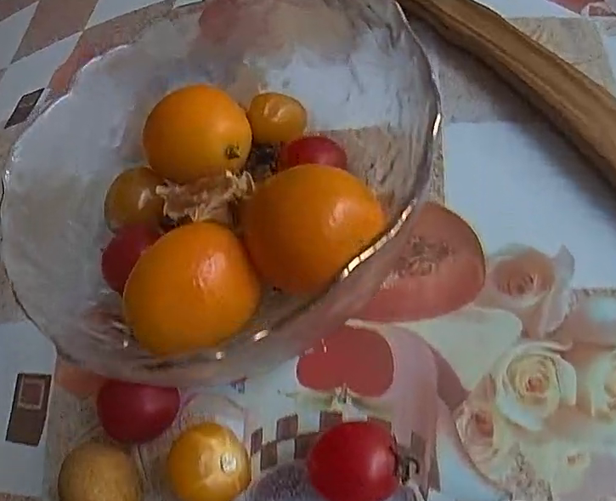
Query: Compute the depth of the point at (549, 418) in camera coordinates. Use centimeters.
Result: 11.6 centimeters, roughly.
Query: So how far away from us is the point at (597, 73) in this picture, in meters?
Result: Depth: 0.166 meters.
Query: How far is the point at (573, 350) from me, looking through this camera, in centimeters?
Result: It's roughly 12.2 centimeters from the lens.
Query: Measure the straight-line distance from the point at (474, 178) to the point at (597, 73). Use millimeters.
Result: Around 71 millimeters, point to point.
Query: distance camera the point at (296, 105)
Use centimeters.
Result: That's 16.8 centimeters.
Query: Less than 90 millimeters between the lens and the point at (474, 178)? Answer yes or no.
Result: No.
